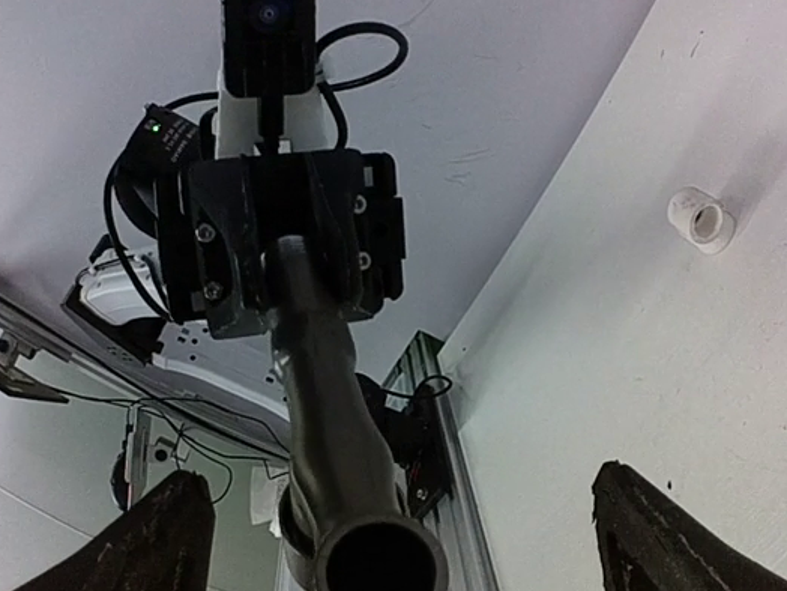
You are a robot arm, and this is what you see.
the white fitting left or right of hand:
right
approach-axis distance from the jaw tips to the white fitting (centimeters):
24
